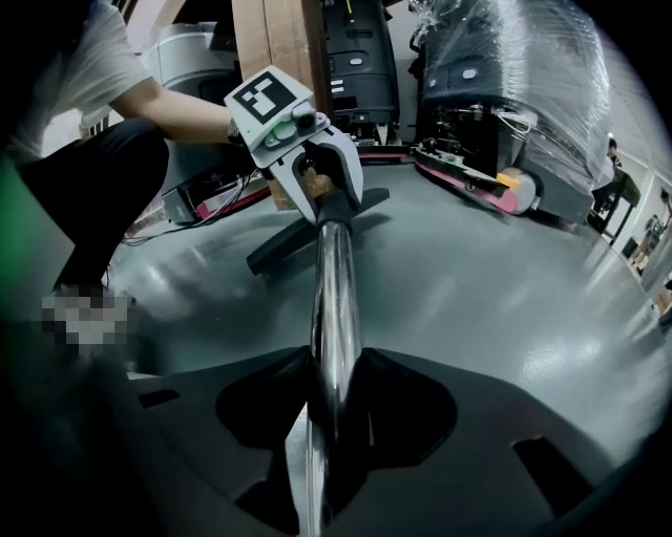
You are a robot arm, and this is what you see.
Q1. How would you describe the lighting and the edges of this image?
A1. The room is lit with reflections on the glossy floor, while the edges and corners fall into dark vignetting.

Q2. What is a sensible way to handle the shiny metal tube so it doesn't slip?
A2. Grip it firmly around the shaft

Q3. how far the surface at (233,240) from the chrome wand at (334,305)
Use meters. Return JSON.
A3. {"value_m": 0.336}

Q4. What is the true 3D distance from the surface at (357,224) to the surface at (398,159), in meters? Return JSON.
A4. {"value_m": 0.749}

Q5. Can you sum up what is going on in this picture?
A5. A crouching person holds a gripper device with a black-and-white marker near the end of a shiny metal tube, with large machines in the background, one of them wrapped in plastic.

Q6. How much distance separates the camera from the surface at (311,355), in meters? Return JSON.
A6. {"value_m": 0.096}

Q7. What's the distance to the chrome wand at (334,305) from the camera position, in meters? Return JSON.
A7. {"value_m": 0.107}

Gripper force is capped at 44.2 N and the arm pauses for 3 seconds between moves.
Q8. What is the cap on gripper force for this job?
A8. 44.2 N

